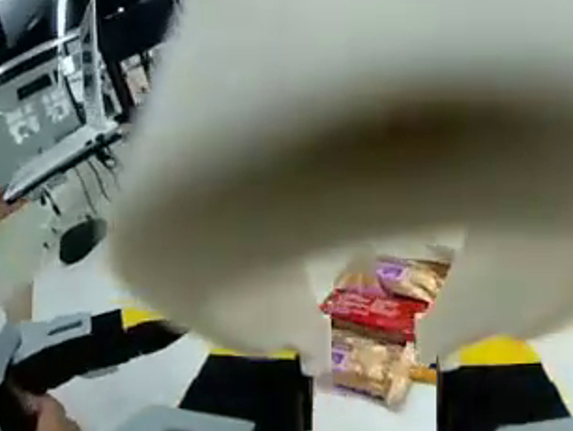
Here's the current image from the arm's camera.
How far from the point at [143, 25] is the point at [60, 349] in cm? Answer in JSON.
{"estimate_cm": 258.1}
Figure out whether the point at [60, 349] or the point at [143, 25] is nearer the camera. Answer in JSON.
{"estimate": "point at [60, 349]"}
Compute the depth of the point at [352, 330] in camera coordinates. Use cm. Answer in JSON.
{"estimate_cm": 23.5}
